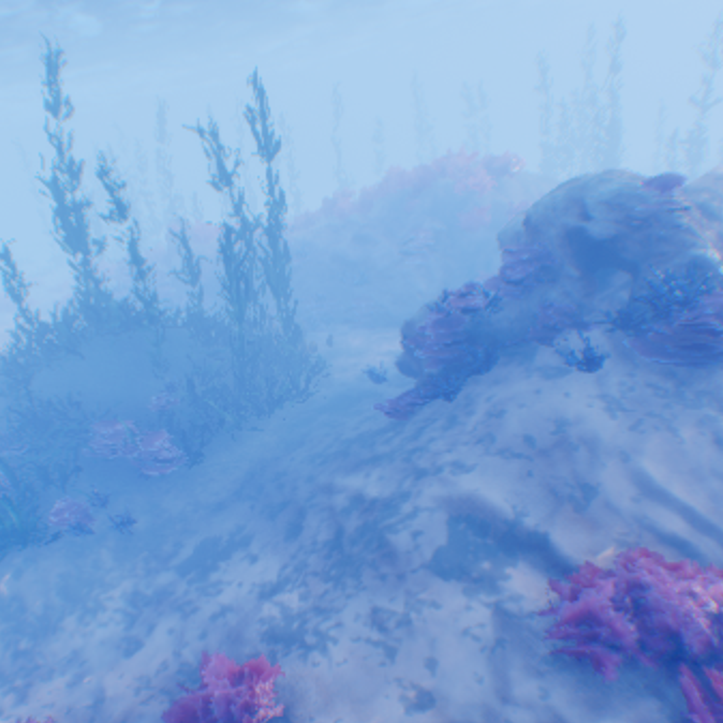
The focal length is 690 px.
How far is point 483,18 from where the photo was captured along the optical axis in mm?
68182

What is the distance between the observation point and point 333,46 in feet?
221

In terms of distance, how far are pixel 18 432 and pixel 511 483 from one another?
12.4 metres

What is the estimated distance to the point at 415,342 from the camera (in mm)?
13261

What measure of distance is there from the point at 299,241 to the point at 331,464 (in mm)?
15283

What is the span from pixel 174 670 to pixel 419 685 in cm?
409

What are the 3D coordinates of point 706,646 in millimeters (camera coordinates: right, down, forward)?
(3574, 3051, 7425)

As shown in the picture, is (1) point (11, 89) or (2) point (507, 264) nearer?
(2) point (507, 264)

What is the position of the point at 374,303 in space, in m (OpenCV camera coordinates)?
(0.26, -1.74, 23.48)

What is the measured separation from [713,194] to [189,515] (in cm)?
1092

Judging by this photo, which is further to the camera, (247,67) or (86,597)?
(247,67)

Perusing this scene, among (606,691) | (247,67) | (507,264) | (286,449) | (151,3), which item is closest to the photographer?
(606,691)

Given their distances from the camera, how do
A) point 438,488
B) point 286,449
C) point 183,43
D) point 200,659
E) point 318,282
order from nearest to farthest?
point 200,659 < point 438,488 < point 286,449 < point 318,282 < point 183,43

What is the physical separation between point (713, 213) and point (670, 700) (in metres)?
8.15

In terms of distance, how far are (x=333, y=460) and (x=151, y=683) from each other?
529 centimetres

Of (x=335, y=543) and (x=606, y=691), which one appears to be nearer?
(x=606, y=691)

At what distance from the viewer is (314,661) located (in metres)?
8.67

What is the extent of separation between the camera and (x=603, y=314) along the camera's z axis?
11.6m

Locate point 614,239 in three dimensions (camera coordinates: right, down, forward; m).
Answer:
(3.97, -1.84, 12.17)

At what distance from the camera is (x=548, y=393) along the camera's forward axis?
11.0m

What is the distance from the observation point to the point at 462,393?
39.5 ft

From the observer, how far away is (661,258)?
38.4 ft

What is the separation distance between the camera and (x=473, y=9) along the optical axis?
60.4 metres
